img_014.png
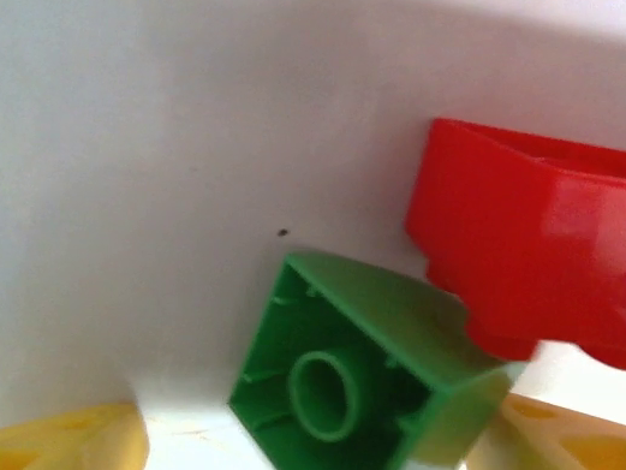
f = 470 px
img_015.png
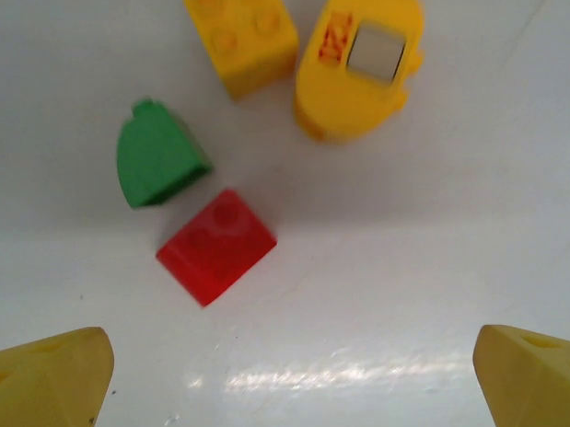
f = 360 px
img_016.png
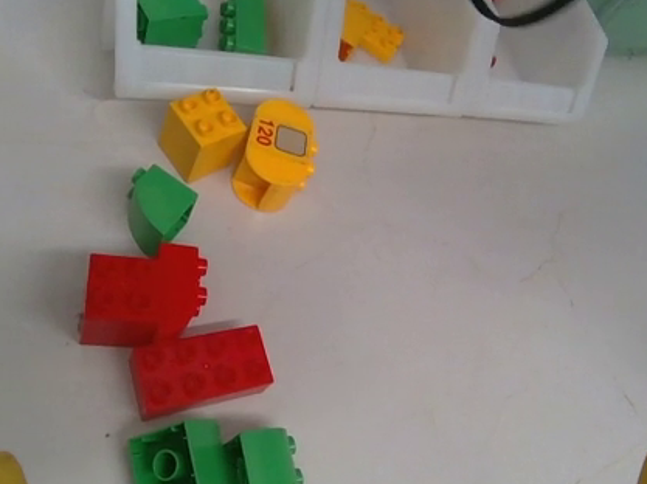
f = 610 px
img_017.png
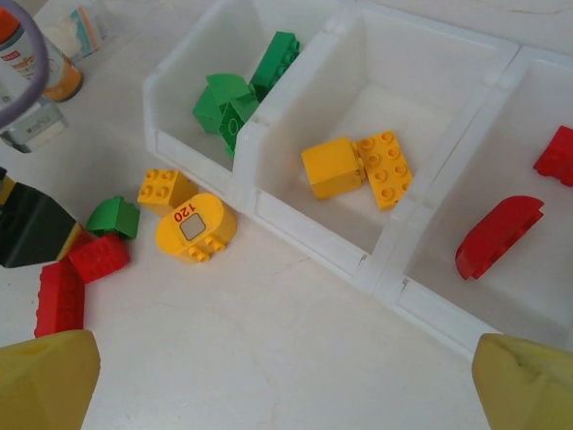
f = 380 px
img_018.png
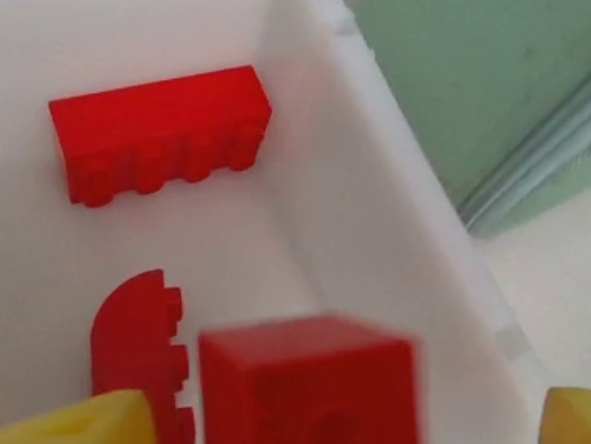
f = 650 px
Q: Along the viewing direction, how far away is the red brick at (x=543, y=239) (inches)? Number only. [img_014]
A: 1.9
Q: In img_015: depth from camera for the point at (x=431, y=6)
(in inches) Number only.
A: 6.5
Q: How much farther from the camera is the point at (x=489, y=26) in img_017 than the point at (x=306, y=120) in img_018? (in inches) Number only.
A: 6.3
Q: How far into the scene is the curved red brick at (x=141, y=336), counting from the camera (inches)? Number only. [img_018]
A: 6.4
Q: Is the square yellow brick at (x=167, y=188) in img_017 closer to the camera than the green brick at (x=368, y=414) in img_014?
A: No.
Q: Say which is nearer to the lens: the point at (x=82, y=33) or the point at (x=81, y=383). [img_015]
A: point at (x=81, y=383)
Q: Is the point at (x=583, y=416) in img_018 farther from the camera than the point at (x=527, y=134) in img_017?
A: No.
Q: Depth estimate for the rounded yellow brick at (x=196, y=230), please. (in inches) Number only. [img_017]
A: 11.9
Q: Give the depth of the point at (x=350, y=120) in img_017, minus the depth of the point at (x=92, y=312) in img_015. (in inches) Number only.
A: 6.6
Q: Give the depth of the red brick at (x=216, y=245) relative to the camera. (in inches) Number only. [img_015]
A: 5.9
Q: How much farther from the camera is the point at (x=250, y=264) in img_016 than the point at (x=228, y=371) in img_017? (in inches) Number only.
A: 2.4
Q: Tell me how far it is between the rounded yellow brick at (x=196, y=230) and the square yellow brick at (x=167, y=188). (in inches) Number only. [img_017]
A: 1.8
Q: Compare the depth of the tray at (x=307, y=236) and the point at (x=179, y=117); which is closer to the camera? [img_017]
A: tray at (x=307, y=236)
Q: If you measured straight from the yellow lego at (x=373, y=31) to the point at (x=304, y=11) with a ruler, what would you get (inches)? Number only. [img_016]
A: 4.3
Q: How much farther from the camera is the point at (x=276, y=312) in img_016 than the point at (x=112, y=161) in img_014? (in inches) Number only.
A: 10.7
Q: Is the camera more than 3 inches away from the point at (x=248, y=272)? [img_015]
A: Yes.
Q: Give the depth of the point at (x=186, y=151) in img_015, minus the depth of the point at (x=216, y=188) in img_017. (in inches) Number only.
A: -6.9
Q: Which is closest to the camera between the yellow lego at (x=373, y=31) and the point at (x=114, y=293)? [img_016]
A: point at (x=114, y=293)
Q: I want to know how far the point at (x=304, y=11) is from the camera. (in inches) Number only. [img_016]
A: 14.6
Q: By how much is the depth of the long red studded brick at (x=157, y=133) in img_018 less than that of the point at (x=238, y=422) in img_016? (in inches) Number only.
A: 4.4
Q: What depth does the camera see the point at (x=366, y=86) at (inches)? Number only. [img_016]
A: 15.6
